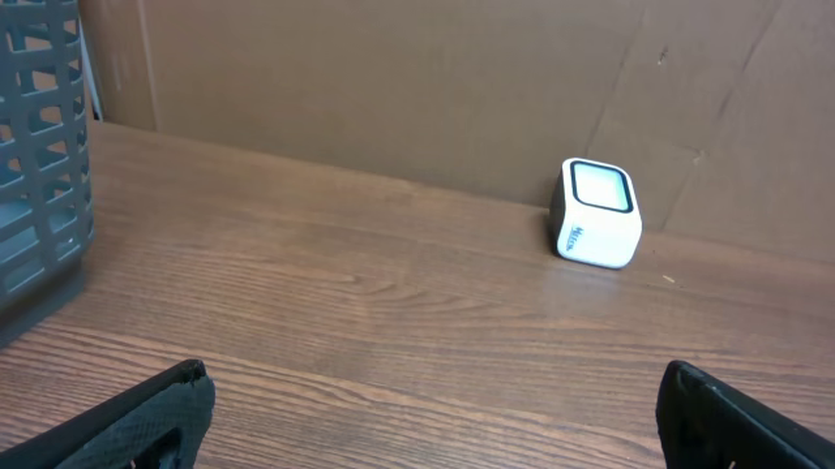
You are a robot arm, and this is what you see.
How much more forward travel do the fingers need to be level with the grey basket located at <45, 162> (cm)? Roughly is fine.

Roughly 18 cm

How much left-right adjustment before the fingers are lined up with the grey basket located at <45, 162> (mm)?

232 mm left

